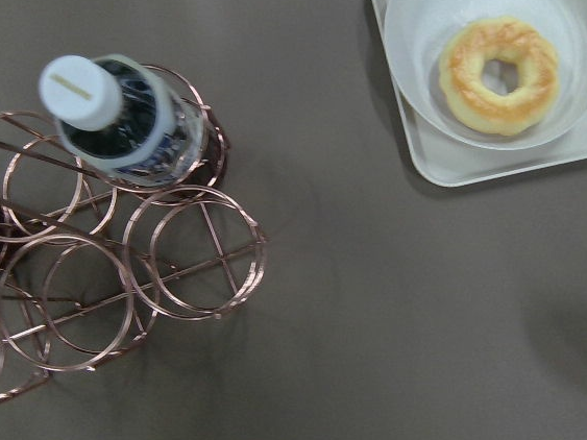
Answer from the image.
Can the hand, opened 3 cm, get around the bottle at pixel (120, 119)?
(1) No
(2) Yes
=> 1
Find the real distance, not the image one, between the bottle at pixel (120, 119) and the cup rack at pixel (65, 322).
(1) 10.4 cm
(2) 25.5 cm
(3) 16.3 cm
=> 2
